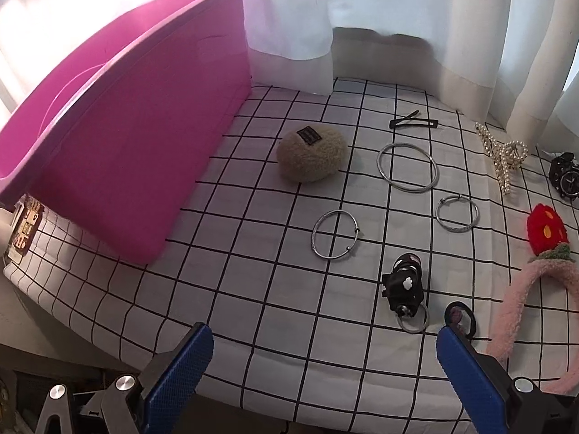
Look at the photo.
[request] Keeping the pink bin @ (112, 124) where it is, which way must the beige fluffy scrunchie be moved to reach it, right or left?
[reply] Left
[request] The black hair clip is the target. Which way does the pink bin @ (112, 124) have to move in the image to reach it, right or left?
[reply] Right
[request] Is the width of the beige fluffy scrunchie greater than 10 cm? Reply YES or NO.
[reply] NO
[request] What depth direction, closer to the camera or farther from it, takes the black hair clip to the pink bin @ (112, 124)?
[reply] Closer
[request] To reach the beige fluffy scrunchie, which is stationary, would the pink bin @ (112, 124) move closer to the camera or farther from the camera?
[reply] Farther
